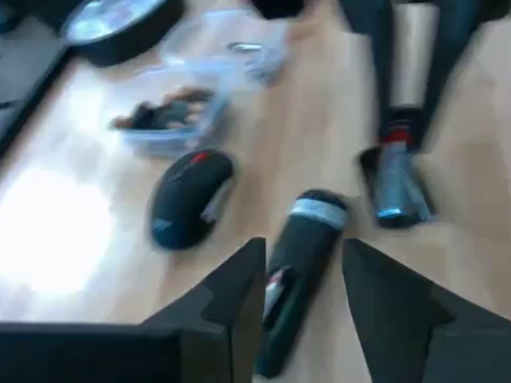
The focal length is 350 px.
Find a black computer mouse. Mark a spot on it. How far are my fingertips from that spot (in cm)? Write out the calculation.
Where the fingertips would meet: pixel (303, 254), depth ≈ 11.0 cm
Black computer mouse: pixel (195, 186), depth ≈ 29.6 cm
Forward = object depth - fingertip depth = 29.6 - 11.0 = 18.6 cm
Right of the fingertips ≈ -7.5 cm
Down from the fingertips ≈ -2.6 cm
Distance = sqrt(forward^2 + right^2 + down^2) = sqrt(18.6^2 + (-7.5)^2 + (-2.6)^2) = 20.2 cm
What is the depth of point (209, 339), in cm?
4.6
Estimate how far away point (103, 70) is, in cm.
53.3
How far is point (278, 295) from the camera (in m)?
0.24
